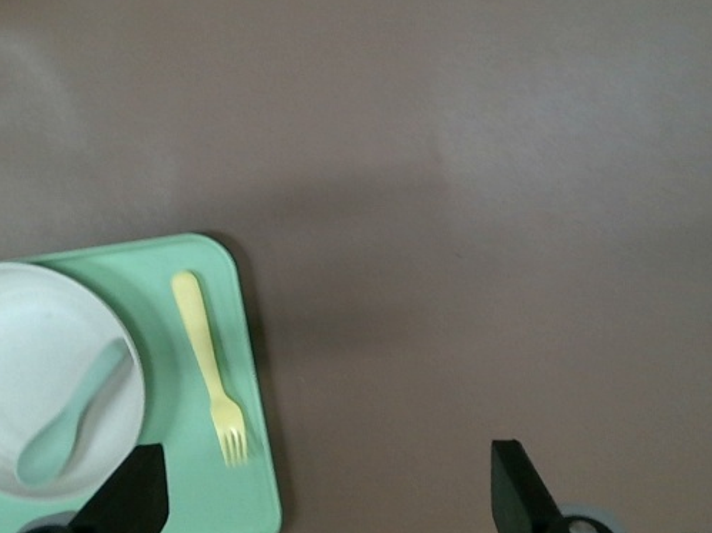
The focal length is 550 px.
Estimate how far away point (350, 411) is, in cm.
43.6
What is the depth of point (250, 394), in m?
0.440
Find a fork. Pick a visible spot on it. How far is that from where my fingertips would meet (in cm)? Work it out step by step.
Where the fingertips would meet: at (329, 449), depth ≈ 16.4 cm
Fork: at (227, 418), depth ≈ 44.1 cm
Forward = object depth − fingertip depth = 44.1 − 16.4 = 27.7 cm
Right of the fingertips ≈ -10.0 cm
Down from the fingertips ≈ 7.6 cm
Distance = √(forward² + right² + down²) = √(27.7² + (-10.0)² + 7.6²) = 30.4 cm
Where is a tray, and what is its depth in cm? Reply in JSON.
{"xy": [224, 509], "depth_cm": 45.6}
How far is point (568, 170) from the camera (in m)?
0.392
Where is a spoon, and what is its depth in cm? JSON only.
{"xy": [46, 452], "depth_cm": 46.4}
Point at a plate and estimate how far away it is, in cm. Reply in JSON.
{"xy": [6, 345], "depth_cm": 45.4}
